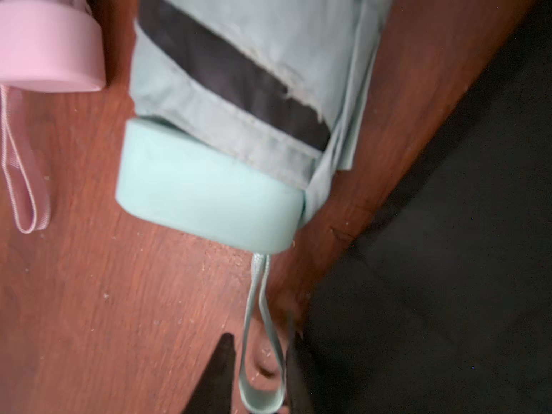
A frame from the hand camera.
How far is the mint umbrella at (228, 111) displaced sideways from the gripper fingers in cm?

Lining my fingers up with the mint umbrella at (228, 111) takes a sideways move of 0.9 centimeters to the left.

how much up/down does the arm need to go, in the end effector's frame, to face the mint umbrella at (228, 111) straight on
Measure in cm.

On the wrist cam picture, the mint umbrella at (228, 111) is away from where the fingers aim, vertically, by 8.3 centimeters up.

